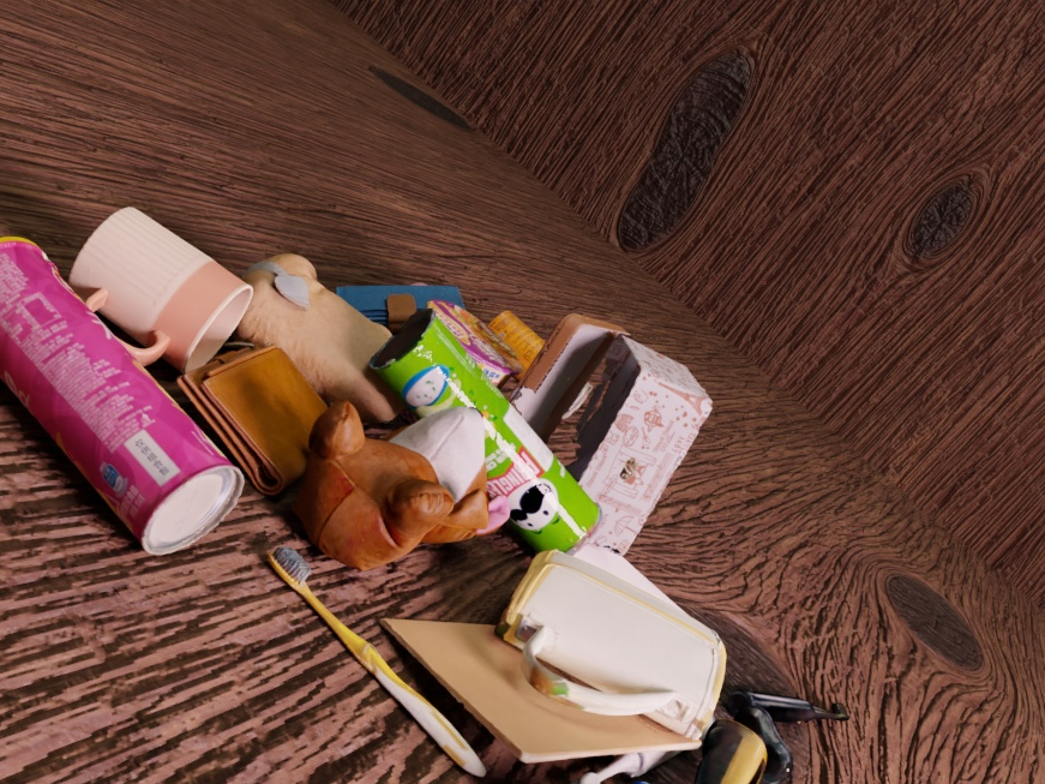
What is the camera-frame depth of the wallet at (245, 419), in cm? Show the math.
Edge pixels: (215, 358), (302, 475)
Physical span parallel to the image plane: about 10.8 cm
Apparent span = sqrt((302 - 215)^2 + (475 - 358)^2) = 146 px
Focal length: about 1100 px
Distance from the camera = focal length * physical span / apparent span = 1100 * 10.8 / 146 = 81.4 cm
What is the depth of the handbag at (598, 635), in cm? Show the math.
Edge pixels: (508, 604), (719, 693)
Physical span parallel to the image plane: about 16.2 cm
Apparent span = sqrt((719 - 508)^2 + (693 - 604)^2) = 229 px
Distance from the camera = focal length * physical span / apparent span = 1100 * 16.2 / 229 = 77.8 cm
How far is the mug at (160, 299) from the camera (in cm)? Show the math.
Edge pixels: (87, 238), (228, 339)
Physical span parallel to the image plane: about 12.7 cm
Apparent span = sqrt((228 - 87)^2 + (339 - 238)^2) = 173 px
Distance from the camera = focal length * physical span / apparent span = 1100 * 12.7 / 173 = 80.8 cm
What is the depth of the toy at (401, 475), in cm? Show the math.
Edge pixels: (293, 509), (509, 510)
Physical span parallel to the image plane: about 15.7 cm
Apparent span = sqrt((509 - 293)^2 + (510 - 509)^2) = 216 px
Distance from the camera = focal length * physical span / apparent span = 1100 * 15.7 / 216 = 80.0 cm
